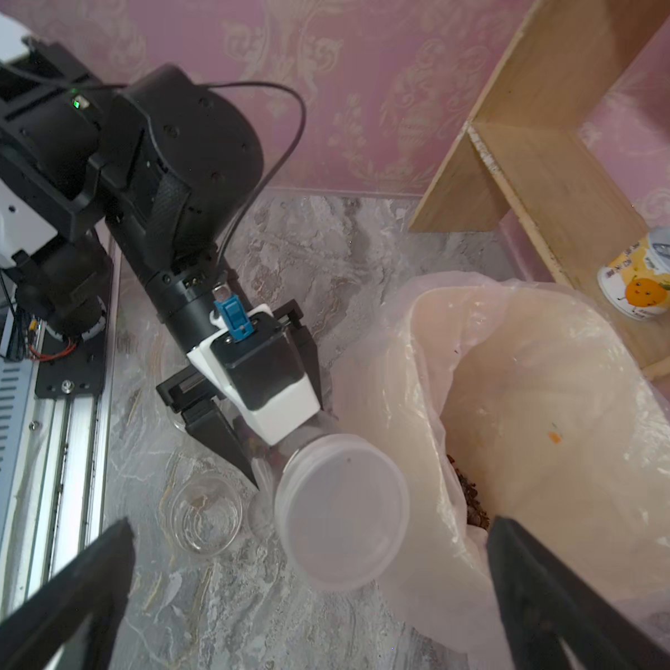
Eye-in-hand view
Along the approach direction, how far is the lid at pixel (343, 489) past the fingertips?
4.1 cm.
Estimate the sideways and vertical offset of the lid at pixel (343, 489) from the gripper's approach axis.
1.2 cm right; 2.9 cm down.
